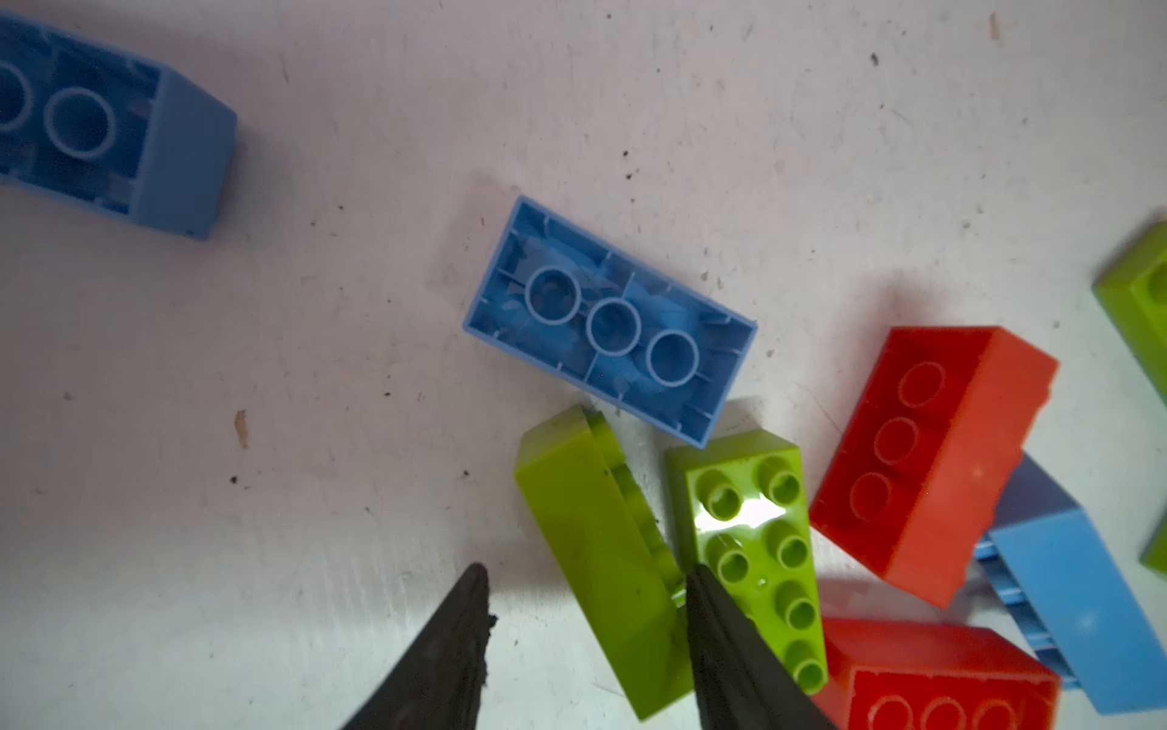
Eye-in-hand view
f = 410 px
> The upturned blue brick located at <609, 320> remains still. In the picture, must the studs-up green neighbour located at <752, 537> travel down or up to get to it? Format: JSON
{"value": "up"}
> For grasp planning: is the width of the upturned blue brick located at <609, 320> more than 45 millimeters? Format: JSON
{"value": false}
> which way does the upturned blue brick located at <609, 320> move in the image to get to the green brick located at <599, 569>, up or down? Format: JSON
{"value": "down"}
